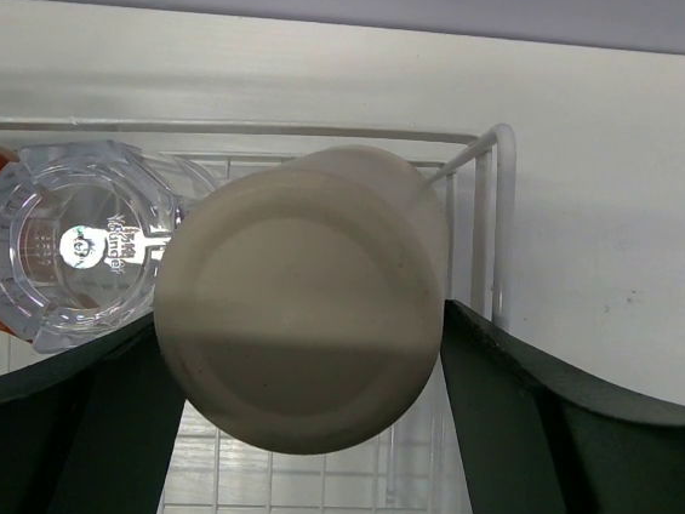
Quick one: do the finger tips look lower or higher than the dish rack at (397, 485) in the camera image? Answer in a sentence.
The finger tips are higher in the camera image.

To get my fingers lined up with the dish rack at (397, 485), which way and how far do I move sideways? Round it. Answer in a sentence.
To be in line with the dish rack at (397, 485), the fingertips should slide 4 centimeters to the right.

